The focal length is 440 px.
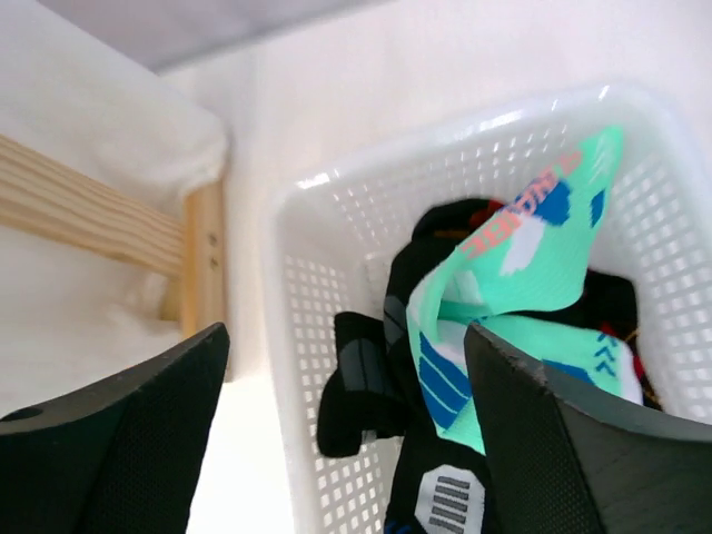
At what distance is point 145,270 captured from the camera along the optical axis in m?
0.361

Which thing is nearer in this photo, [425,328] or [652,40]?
[425,328]

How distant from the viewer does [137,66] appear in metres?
0.334

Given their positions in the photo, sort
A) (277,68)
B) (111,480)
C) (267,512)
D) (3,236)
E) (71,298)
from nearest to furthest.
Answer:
(111,480) < (3,236) < (71,298) < (267,512) < (277,68)

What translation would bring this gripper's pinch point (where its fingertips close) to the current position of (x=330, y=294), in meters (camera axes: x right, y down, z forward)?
(-0.015, -0.002, 0.187)

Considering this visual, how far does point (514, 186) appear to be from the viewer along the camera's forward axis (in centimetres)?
33.4

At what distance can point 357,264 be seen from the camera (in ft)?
1.248

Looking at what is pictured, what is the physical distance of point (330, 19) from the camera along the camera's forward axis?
47.3 centimetres

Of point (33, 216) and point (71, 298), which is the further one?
point (71, 298)

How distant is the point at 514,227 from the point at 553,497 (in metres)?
0.176

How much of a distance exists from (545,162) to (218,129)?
29.9cm

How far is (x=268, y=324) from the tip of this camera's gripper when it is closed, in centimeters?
14.7

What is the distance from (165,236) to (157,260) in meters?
0.026

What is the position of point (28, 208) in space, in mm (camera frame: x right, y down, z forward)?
(-187, -36, 246)

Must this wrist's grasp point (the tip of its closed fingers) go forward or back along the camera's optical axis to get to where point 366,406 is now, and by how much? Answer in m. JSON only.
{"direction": "forward", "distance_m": 0.129}

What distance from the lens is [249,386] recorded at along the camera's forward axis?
39.1 cm

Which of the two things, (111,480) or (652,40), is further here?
(652,40)

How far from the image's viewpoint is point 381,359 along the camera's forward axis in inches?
11.94

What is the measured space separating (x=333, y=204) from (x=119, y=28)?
363 mm

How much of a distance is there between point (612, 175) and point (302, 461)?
0.849 feet

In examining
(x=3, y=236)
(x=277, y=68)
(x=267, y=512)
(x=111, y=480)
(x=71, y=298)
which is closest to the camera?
(x=111, y=480)

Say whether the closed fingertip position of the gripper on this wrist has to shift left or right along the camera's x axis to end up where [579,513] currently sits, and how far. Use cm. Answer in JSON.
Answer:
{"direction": "right", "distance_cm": 4.2}

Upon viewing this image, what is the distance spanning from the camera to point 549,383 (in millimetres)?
93

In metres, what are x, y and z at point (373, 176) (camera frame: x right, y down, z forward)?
(0.012, -0.067, 0.308)

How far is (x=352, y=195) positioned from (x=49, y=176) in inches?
7.59

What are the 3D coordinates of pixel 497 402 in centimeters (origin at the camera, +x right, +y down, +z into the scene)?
(3.8, 3.5, 11.5)

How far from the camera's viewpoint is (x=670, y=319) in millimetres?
270
